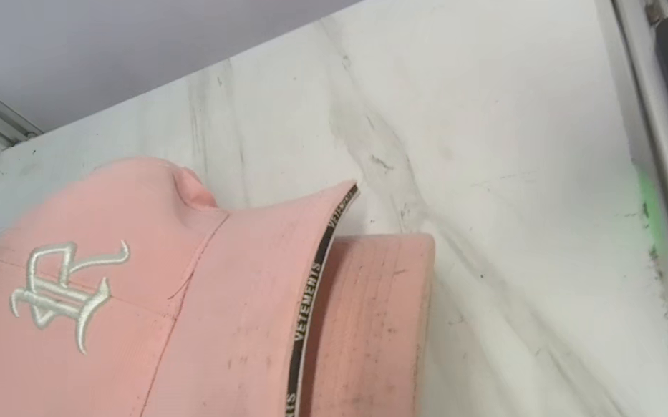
Q1. Estimate the real-world distance between point (x=424, y=32) and point (x=598, y=101). In cm, please.
A1. Looks like 15 cm.

Q2. Point (x=424, y=32) or point (x=277, y=370), farther from camera?
A2. That's point (x=424, y=32).

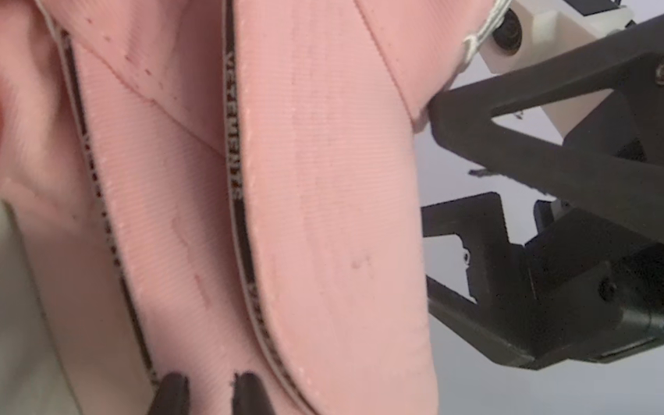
Q3. Estimate the real-world distance between point (x=91, y=143) and point (x=381, y=53). In cm, please.
A3. Looks like 7 cm.

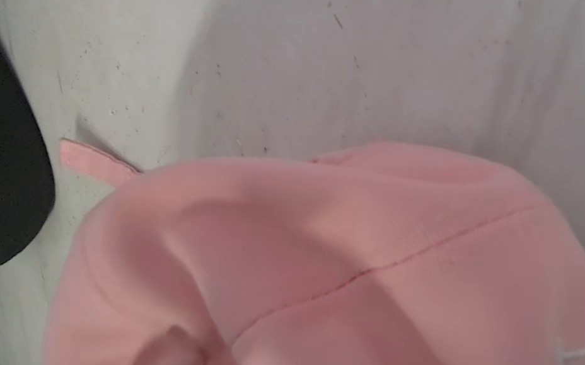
Q4. Estimate the real-world distance between point (x=48, y=231) and point (x=314, y=38). In cm, please.
A4. Looks like 29 cm.

